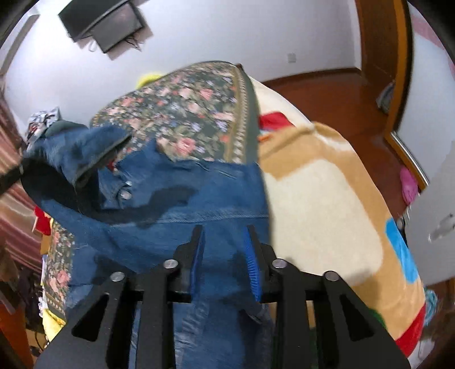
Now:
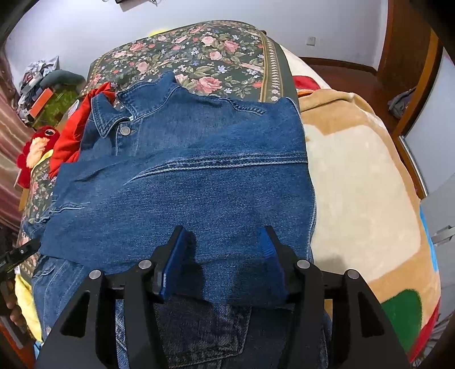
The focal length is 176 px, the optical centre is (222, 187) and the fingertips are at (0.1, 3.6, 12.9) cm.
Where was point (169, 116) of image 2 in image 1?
[156, 181]
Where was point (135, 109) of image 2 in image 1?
[131, 176]
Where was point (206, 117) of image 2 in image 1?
[183, 181]
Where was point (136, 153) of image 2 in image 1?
[137, 214]
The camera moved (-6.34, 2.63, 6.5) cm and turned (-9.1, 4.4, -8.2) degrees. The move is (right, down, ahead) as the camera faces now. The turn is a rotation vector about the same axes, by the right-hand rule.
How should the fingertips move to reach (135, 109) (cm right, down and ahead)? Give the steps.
Same point in image 1: (131, 176)
Lens distortion: too large to triangulate
Depth ≈ 24.8 cm
Right of the camera ≈ -14.5 cm
Down from the camera ≈ -13.1 cm
From the fingertips = (right, down, depth) - fingertips = (-14.5, -13.1, 24.8) - (0.1, 3.6, 12.9) = (-14.6, -16.7, 11.9) cm
Between the fingers? no
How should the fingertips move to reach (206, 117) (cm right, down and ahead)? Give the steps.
Same point in image 1: (183, 181)
Lens distortion: small
With the camera's turn undone = (183, 181) rotated by (9.1, -4.4, 8.2) degrees = (171, 146)
Shift in x = 171 - 206 = -35 px
Pixels from centre = 171 - 222 = -51 px
Depth = (focal length * move right - pixels from centre * move ahead) / shift = (176 * (-6.34) - (-51) * 6.5) / (-35) = (-1115.84 - (-331.5)) / (-35) = -784.34 / (-35) = 22.4 cm
Right of the camera ≈ -2.1 cm
Down from the camera ≈ -9.5 cm
From the fingertips = (right, down, depth) - fingertips = (-2.1, -9.5, 22.4) - (0.1, 3.6, 12.9) = (-2.2, -13.1, 9.5) cm
Between the fingers? no
